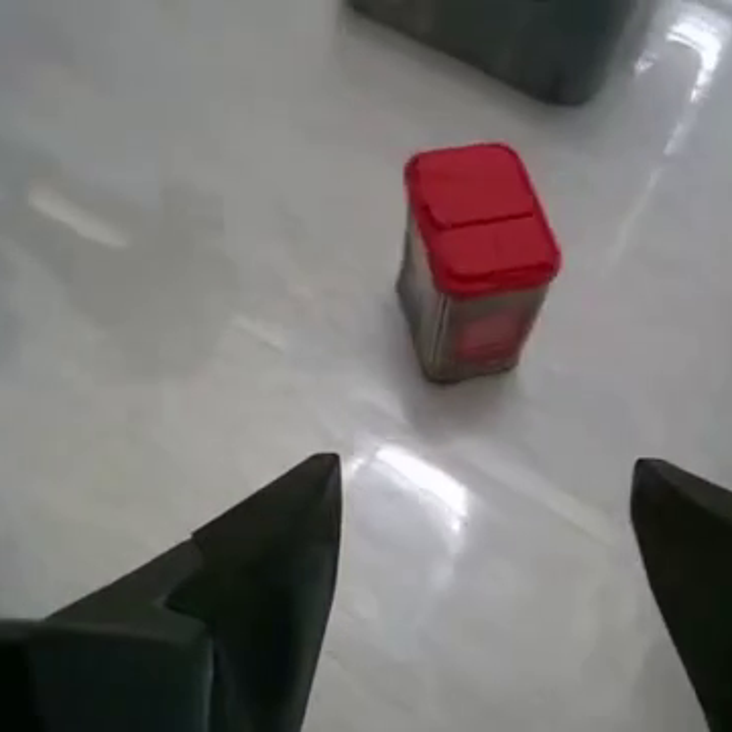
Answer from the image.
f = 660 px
Measure how far the red boxy spice tin at column 480, row 265 sits above or below the gripper's centerline in the wrist view. I need it in millimeters. Just the number. Count down as positive.
-7
What about the red lid at column 474, row 206, within 280 millimetres of the jaw tips? Write 1 for yes and 0 for no.
1
Please estimate how far the red boxy spice tin at column 480, row 265 lies ahead of the gripper tips along its pointing axis. I need it in millimeters. Just the number.
137
